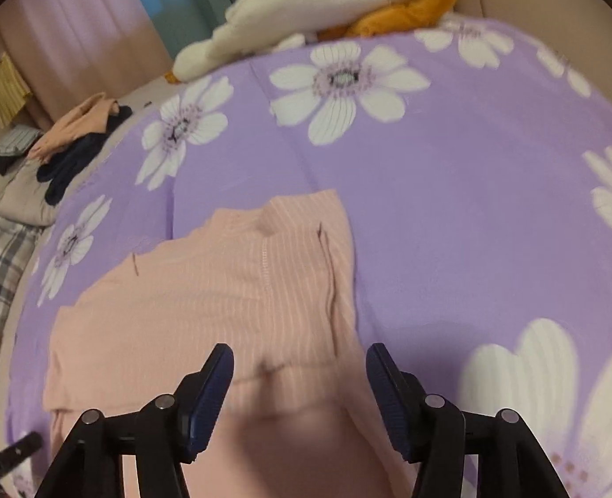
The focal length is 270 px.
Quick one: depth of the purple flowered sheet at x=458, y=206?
about 18.9 cm
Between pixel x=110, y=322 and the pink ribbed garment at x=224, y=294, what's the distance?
about 15.1 cm
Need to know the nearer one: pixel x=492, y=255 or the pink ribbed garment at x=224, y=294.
pixel x=492, y=255
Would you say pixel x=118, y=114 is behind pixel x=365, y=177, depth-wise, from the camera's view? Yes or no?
yes
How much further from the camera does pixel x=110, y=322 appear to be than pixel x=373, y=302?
about 5.8 cm
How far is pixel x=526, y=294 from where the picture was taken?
about 13.2 cm
